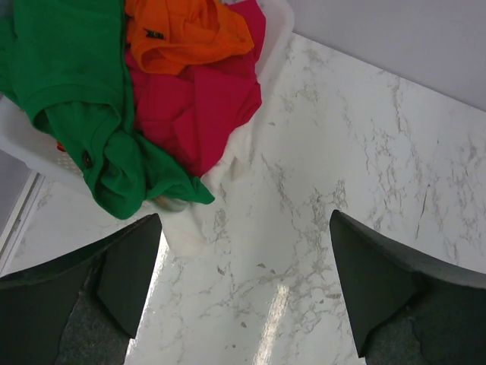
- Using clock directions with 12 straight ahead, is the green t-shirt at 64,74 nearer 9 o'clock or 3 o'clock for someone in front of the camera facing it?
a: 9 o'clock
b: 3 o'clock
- b
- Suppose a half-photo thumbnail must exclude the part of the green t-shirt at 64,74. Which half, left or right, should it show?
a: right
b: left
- a
